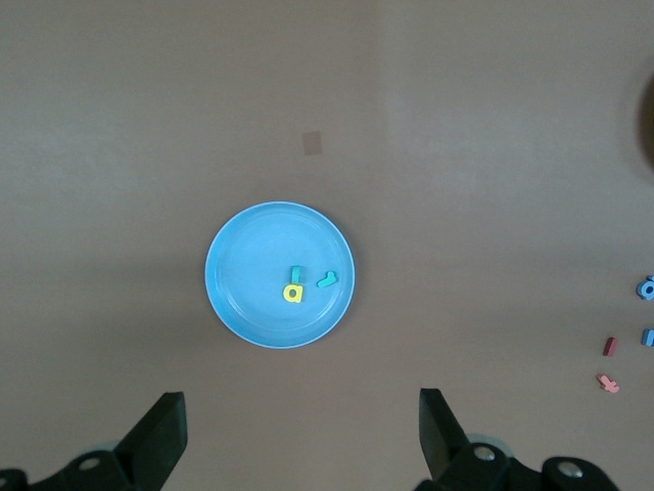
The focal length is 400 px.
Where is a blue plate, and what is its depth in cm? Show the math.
Pixel: (271, 237)
Opposite edges: (205, 275), (354, 275)
Size in pixels = 354 - 205 = 149 px
True size ≈ 19.6 cm
Depth = focal length * true size / size in pixels = 400 * 19.6 / 149 = 52.6 cm
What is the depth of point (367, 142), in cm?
52.8
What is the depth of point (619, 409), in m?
0.587
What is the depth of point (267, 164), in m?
0.528
